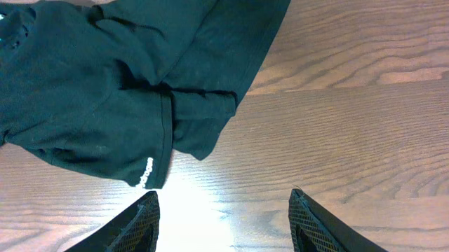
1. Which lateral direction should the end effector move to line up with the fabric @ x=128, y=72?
left
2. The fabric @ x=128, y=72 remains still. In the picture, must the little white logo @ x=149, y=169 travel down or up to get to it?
up
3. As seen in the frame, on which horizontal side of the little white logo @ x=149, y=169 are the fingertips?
right
